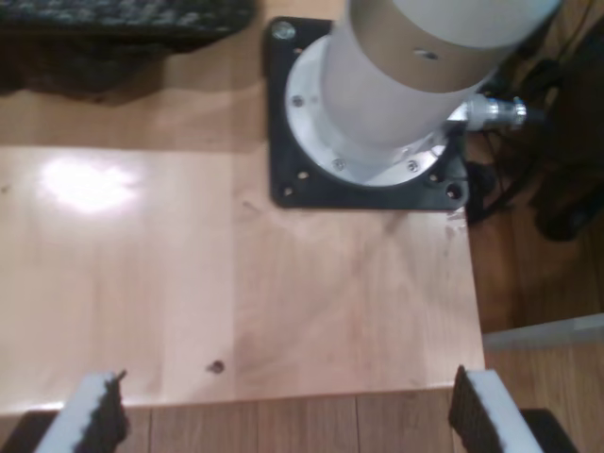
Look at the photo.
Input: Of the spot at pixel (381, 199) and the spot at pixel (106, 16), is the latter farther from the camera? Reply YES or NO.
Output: NO.
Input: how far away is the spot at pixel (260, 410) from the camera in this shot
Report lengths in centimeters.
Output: 102.4
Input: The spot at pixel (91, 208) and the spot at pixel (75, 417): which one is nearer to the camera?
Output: spot at pixel (75, 417)
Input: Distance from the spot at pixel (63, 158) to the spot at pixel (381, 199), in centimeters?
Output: 21.1
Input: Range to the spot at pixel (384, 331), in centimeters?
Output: 38.6
